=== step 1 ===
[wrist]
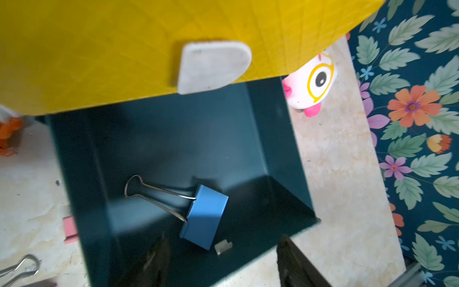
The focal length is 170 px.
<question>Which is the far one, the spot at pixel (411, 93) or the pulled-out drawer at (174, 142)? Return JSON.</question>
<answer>{"value": "spot at pixel (411, 93)"}</answer>
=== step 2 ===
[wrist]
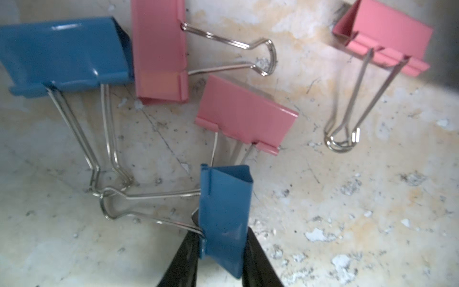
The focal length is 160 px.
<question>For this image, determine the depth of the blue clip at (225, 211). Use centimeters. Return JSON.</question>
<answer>{"value_cm": 8.0}</answer>
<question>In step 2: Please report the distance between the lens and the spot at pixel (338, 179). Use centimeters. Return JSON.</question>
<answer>{"value_cm": 11.2}</answer>
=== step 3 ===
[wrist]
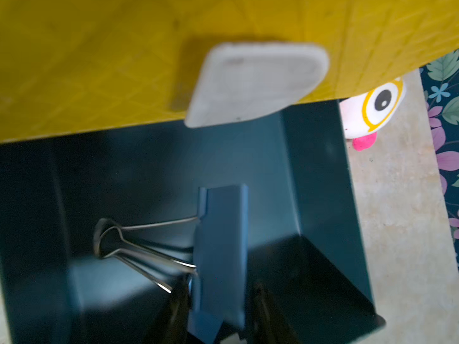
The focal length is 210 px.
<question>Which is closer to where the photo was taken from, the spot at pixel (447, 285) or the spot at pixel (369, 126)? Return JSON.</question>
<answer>{"value": "spot at pixel (369, 126)"}</answer>
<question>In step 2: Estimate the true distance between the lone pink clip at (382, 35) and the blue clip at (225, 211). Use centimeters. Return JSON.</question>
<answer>{"value_cm": 12.7}</answer>
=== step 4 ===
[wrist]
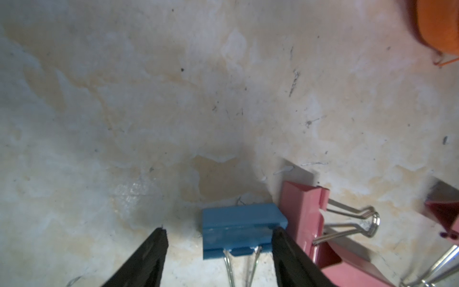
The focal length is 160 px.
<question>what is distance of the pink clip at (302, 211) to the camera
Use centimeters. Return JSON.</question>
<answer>{"value_cm": 9.8}</answer>
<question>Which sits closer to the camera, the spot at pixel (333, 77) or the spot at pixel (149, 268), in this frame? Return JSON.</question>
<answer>{"value": "spot at pixel (149, 268)"}</answer>
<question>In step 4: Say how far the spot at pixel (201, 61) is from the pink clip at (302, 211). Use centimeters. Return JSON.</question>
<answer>{"value_cm": 10.7}</answer>
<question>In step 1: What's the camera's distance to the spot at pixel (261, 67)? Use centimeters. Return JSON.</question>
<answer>{"value_cm": 11.0}</answer>
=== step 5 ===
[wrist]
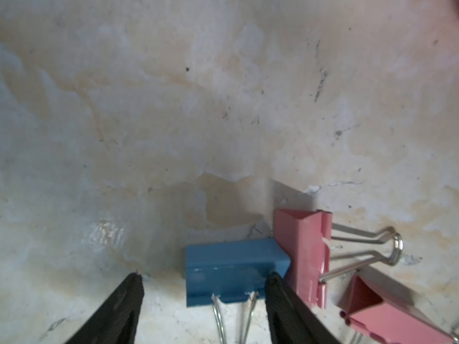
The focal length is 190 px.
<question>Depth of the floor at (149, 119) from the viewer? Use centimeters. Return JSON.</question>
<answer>{"value_cm": 9.6}</answer>
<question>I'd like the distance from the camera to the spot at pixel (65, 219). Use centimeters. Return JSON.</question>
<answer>{"value_cm": 9.2}</answer>
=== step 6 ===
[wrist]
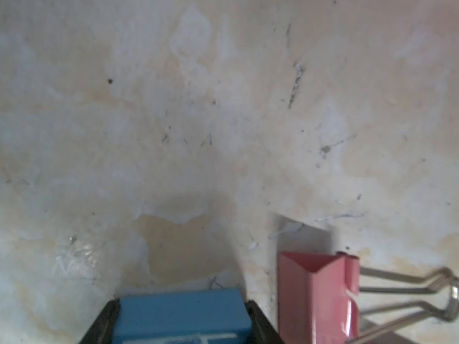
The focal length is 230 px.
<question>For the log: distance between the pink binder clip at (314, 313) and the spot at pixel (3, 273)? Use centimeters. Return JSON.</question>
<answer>{"value_cm": 12.4}</answer>
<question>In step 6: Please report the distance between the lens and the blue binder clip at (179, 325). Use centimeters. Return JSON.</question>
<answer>{"value_cm": 7.6}</answer>
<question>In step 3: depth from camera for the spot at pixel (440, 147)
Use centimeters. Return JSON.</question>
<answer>{"value_cm": 45.0}</answer>
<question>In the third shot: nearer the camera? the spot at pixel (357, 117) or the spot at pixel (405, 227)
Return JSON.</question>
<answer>{"value": "spot at pixel (357, 117)"}</answer>
